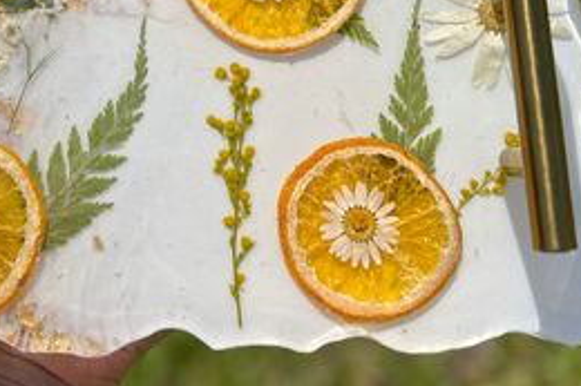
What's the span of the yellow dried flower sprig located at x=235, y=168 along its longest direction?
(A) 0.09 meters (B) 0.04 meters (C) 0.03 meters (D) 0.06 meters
A
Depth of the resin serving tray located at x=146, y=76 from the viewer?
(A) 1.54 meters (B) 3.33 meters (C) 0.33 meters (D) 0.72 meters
D
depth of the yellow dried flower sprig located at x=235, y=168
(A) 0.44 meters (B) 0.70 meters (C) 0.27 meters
B
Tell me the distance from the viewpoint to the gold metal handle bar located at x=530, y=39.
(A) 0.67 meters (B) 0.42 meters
A
